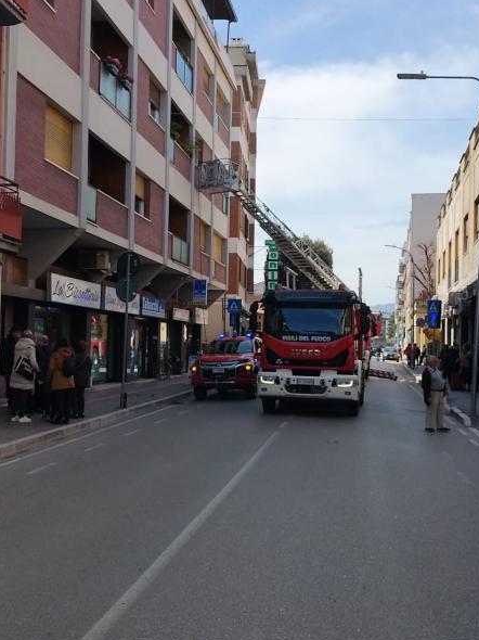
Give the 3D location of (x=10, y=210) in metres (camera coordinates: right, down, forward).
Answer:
(-4.52, -2.15, 13.53)

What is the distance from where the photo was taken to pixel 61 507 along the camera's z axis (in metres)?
7.02

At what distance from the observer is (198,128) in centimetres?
3068

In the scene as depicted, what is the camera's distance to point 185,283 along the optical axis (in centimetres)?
3207

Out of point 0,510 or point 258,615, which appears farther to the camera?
point 0,510

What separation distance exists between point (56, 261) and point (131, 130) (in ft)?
16.5

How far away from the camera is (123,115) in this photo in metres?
21.1

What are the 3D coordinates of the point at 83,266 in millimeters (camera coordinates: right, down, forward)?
(-4713, -1626, 20794)

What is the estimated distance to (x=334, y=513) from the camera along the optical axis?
6.75m

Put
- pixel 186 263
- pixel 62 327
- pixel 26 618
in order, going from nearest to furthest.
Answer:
1. pixel 26 618
2. pixel 62 327
3. pixel 186 263

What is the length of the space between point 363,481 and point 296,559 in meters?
3.28

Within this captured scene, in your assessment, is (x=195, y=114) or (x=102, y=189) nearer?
(x=102, y=189)

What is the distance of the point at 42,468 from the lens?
9.25 metres

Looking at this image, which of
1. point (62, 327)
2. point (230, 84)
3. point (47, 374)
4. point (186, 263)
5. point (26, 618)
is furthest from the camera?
point (230, 84)

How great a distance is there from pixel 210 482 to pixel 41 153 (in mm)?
10497

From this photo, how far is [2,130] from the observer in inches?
558

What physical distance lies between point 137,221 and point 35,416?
10273 millimetres

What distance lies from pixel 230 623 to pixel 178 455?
6254 millimetres

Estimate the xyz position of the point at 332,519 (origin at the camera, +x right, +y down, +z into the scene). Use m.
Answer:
(0.88, 1.90, 6.54)

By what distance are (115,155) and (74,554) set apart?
59.6 feet

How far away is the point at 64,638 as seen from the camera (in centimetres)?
384

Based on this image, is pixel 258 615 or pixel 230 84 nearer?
pixel 258 615

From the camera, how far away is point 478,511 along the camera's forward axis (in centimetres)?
704
